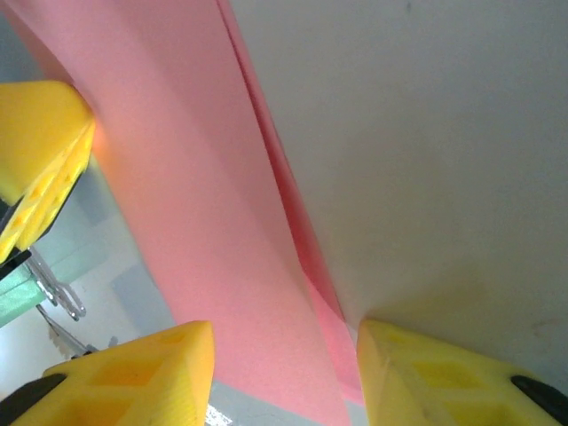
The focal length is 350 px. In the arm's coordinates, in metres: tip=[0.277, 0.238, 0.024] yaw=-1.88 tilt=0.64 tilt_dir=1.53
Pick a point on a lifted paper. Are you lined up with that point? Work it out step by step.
Lifted paper: at (195, 213)
Going straight down, the gripper lands at: (311, 308)
Error right in the image: about -0.047 m
Error up in the image: about 0.015 m
Image right, in the arm's axes = (cos(yaw), sin(yaw)) = (cos(-1.88), sin(-1.88)) = (-0.304, -0.953)
Image up, in the arm's axes = (-sin(yaw), cos(yaw)) = (0.953, -0.304)
Move = error right * image right + error up * image up = -0.047 * (-0.304, -0.953) + 0.015 * (0.953, -0.304) = (0.029, 0.040) m
New position = tip + move = (0.277, 0.238) + (0.029, 0.040) = (0.306, 0.278) m
Distance to move = sqrt(0.029^2 + 0.040^2) = 0.049 m
Lined up (within 0.02 m)? 0.049 >= 0.02, so no
